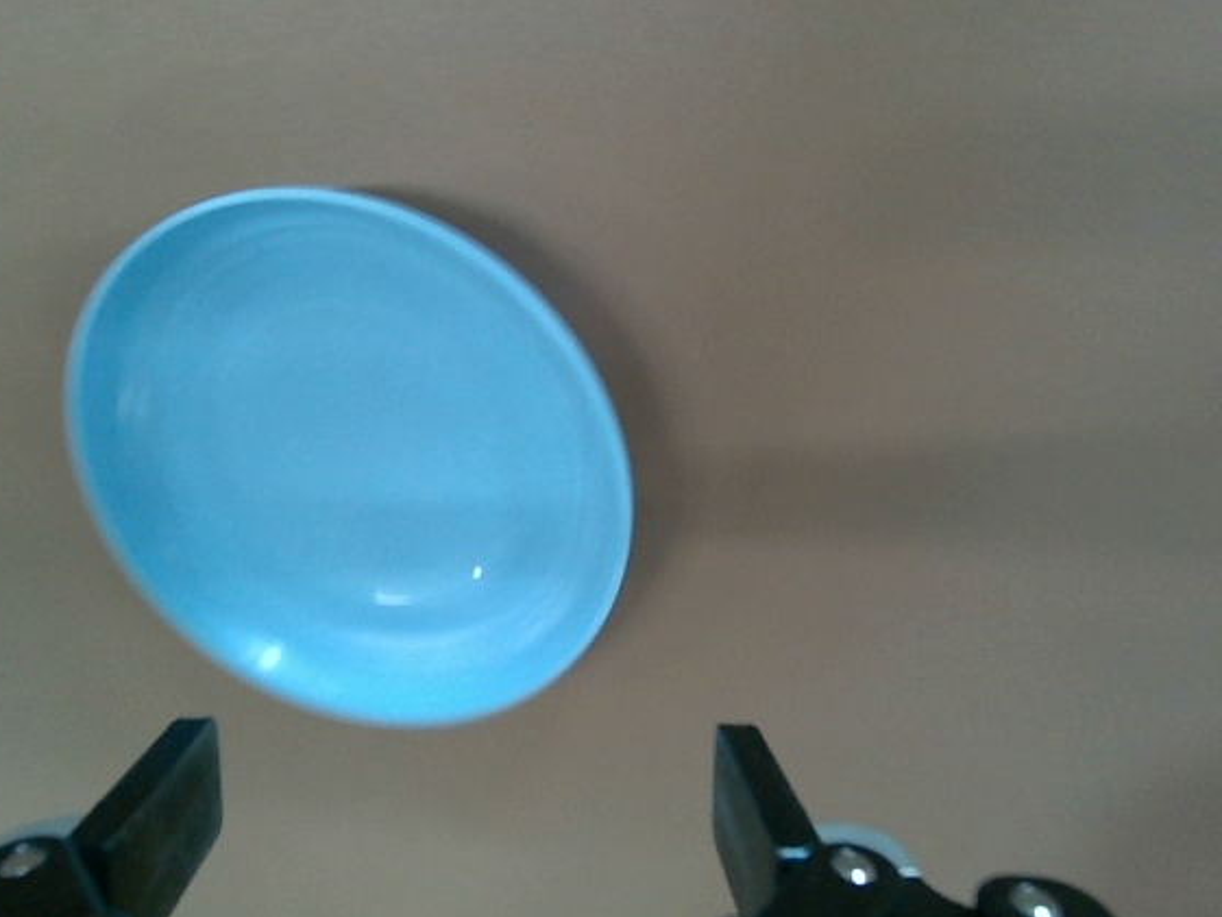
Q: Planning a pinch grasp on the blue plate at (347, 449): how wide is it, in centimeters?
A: 20.2 centimeters.
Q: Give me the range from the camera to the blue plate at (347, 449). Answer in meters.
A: 0.300 meters.
